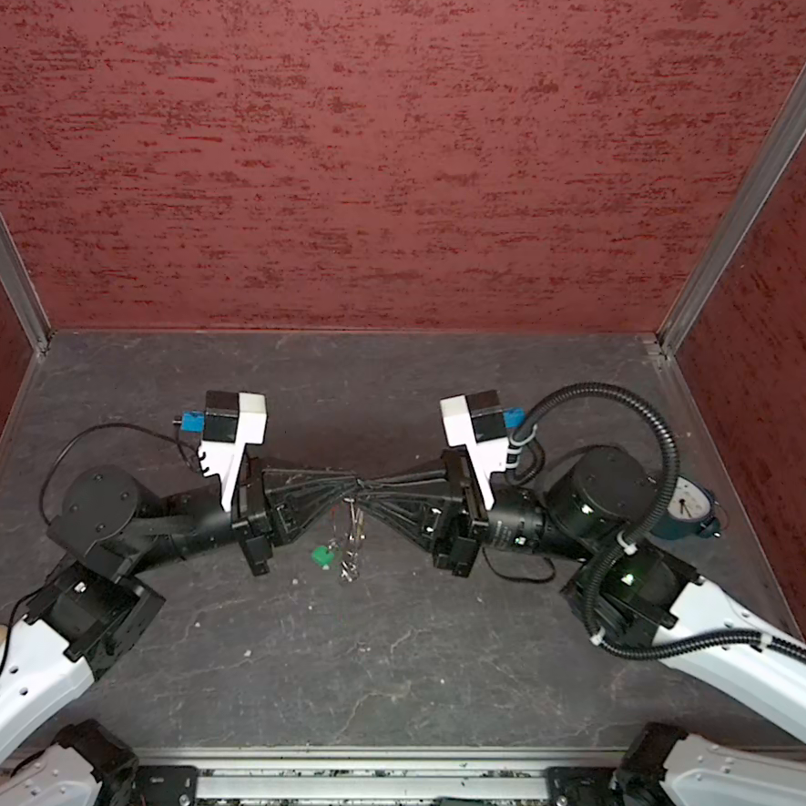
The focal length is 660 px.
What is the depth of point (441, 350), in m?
1.228
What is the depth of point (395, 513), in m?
0.570
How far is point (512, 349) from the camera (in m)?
1.229
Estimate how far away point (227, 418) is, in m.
0.490
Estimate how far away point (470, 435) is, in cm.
51.5
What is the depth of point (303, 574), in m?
0.940
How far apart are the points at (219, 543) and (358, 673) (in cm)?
41.1
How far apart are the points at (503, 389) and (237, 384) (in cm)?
47.3
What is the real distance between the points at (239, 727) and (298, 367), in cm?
60.0
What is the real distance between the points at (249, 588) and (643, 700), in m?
0.530
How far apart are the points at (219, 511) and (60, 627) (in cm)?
14.6
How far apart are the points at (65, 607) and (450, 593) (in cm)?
56.5
